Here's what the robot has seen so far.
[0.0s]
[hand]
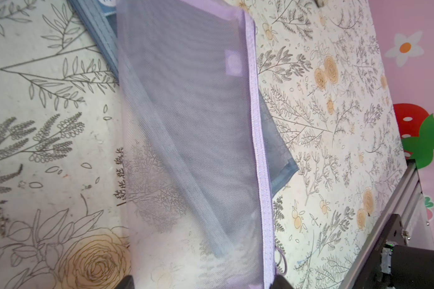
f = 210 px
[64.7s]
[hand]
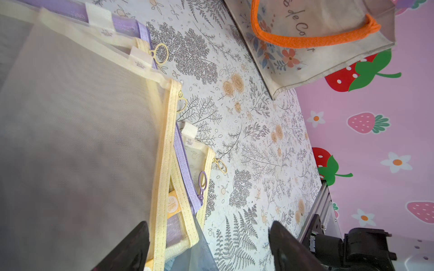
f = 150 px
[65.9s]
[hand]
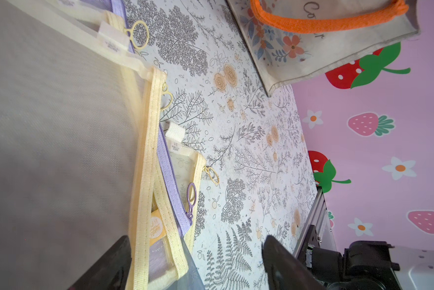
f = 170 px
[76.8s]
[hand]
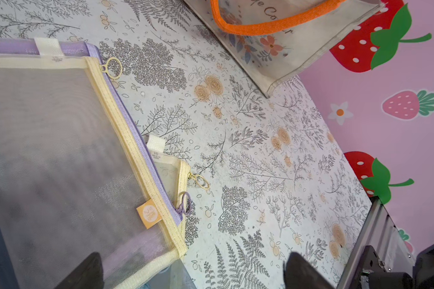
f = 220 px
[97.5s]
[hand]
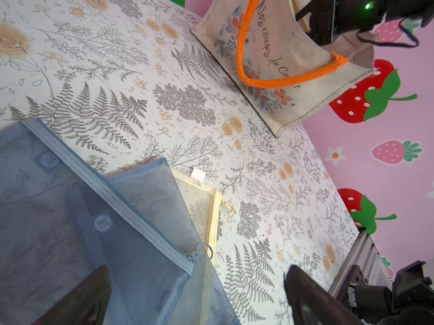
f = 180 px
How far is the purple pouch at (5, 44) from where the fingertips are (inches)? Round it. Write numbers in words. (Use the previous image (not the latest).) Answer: ten inches
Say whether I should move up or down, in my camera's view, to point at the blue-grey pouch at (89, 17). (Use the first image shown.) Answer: up
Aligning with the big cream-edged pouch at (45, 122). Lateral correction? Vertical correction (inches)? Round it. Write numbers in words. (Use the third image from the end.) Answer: left four inches and up two inches
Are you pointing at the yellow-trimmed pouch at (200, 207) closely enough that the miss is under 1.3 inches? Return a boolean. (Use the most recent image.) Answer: false
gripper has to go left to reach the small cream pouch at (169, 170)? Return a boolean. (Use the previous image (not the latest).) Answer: true
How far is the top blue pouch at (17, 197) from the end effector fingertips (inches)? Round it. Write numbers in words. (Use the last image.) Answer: seven inches
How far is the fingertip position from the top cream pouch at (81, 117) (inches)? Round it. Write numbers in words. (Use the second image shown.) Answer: six inches
